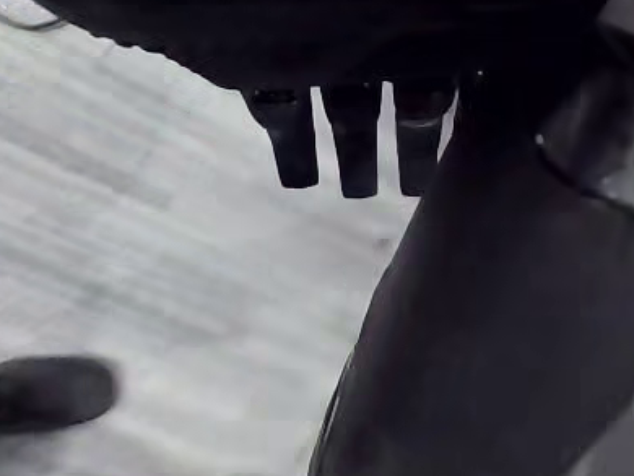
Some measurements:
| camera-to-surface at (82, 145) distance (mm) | 617 |
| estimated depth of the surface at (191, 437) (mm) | 623 |
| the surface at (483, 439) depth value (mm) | 64 |
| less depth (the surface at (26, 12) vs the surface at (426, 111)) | surface at (426, 111) |
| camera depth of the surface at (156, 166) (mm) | 633 |
